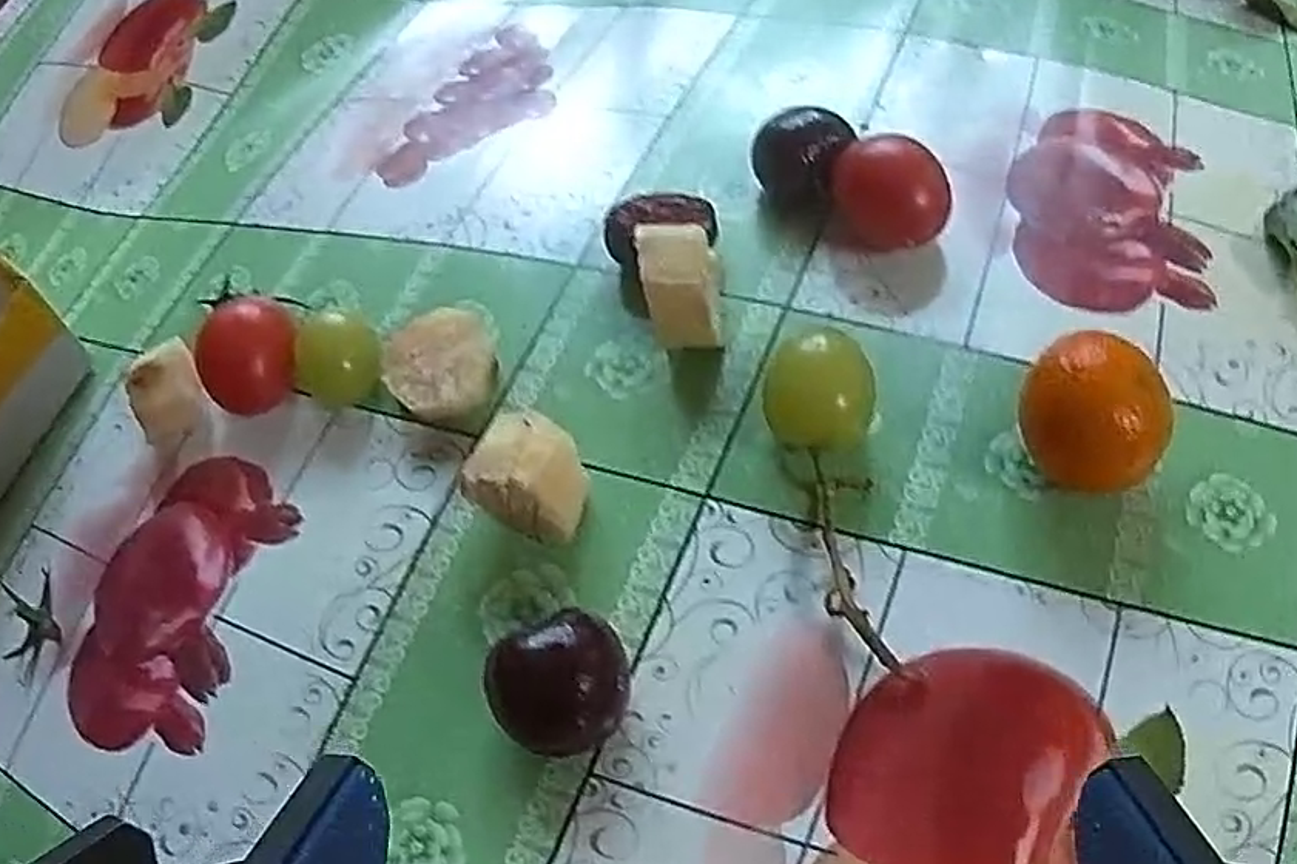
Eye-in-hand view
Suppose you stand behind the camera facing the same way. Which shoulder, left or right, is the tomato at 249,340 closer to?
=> left
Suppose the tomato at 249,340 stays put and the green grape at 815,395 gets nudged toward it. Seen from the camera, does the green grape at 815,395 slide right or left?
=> left
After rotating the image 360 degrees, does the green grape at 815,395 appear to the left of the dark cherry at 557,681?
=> no
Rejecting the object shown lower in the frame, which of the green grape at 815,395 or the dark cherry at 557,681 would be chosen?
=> the green grape
